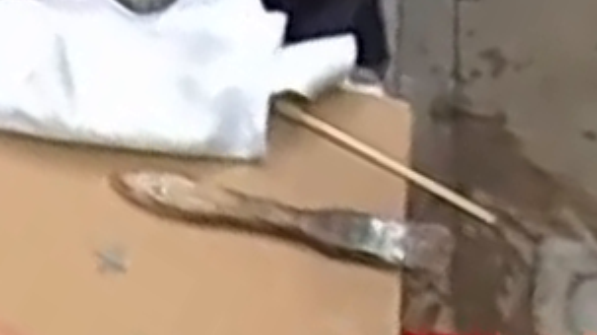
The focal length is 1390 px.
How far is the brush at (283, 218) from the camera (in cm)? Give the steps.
Opposite edges: (112, 185), (452, 253)
Physical size across the line of sight ≈ 18.1 cm
Apparent size = √((452 - 112)² + (253 - 185)²) = 347 px
Depth = focal length · physical size / apparent size = 1390 · 18.1 / 347 = 72.5 cm
